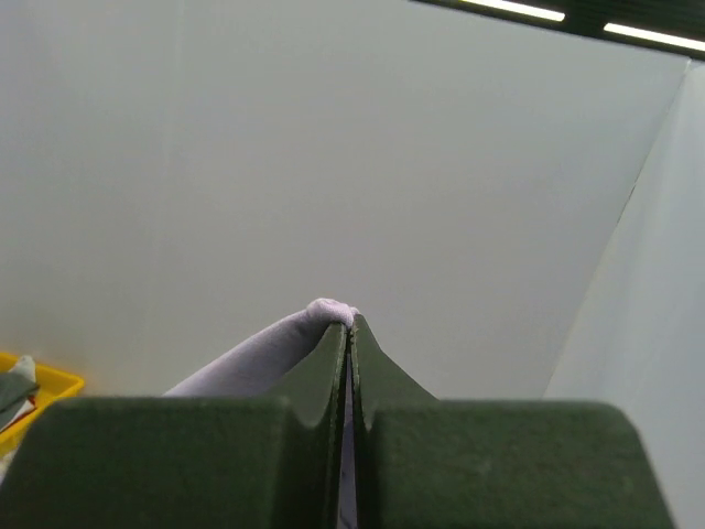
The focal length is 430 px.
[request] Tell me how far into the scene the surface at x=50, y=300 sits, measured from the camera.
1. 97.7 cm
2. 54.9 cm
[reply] 1
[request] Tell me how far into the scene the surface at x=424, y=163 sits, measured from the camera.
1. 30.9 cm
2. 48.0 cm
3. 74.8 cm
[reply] 3
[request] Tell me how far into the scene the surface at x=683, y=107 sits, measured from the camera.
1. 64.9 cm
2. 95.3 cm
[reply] 1
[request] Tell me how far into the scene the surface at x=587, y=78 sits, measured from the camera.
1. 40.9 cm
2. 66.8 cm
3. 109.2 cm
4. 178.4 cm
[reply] 2
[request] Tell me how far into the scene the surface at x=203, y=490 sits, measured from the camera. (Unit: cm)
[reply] 3.0 cm.
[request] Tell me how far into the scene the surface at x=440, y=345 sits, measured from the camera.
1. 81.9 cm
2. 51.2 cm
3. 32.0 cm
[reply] 1
